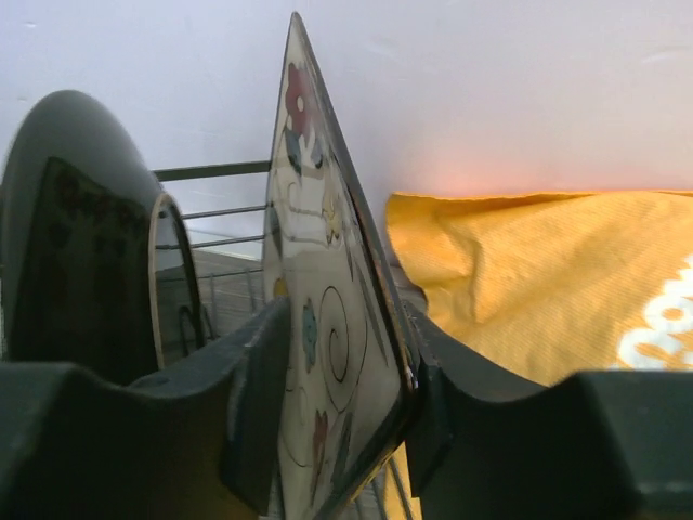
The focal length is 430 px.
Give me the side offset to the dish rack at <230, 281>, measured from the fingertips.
Around 0.104m left.

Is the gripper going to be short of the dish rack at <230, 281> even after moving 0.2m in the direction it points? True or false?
False.

